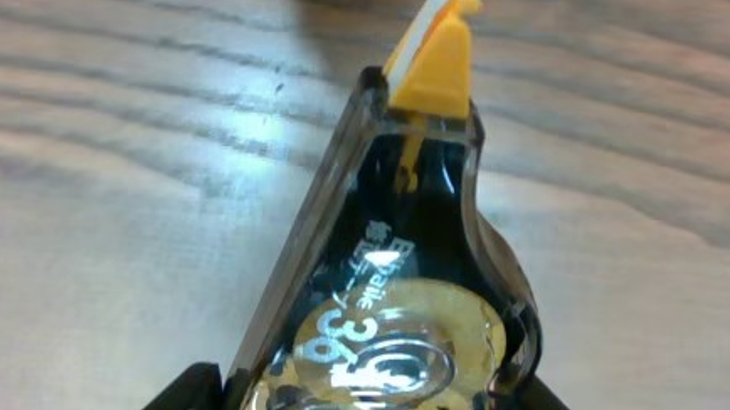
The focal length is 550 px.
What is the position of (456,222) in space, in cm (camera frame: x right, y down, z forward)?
(1.1, 0.2, 6.9)

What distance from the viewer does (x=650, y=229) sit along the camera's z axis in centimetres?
17.6

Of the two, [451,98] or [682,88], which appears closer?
[451,98]

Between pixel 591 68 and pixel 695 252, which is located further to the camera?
pixel 695 252

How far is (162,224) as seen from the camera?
6.72 inches

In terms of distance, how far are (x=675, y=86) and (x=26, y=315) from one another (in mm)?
223

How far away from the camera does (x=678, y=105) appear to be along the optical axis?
151 mm

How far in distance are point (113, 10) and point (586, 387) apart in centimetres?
21.4

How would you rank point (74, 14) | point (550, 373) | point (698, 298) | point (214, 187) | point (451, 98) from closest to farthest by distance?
point (451, 98)
point (74, 14)
point (214, 187)
point (698, 298)
point (550, 373)

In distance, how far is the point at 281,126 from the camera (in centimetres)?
15.2

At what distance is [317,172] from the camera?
0.159 meters

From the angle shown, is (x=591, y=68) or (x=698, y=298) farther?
(x=698, y=298)

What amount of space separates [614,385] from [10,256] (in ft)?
0.754

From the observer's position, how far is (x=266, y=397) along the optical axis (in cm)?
7.7

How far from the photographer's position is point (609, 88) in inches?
5.82

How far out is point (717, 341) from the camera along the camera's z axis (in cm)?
20.8

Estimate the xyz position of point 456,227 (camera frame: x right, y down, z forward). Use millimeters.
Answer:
(11, 3, 69)

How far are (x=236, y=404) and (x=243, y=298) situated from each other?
0.373 ft

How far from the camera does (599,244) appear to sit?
17.9cm

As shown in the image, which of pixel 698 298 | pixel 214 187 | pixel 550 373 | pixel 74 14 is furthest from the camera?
pixel 550 373

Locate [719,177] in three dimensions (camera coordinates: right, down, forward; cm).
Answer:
(10.5, -0.8, 16.5)

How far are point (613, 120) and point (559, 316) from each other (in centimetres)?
7.8
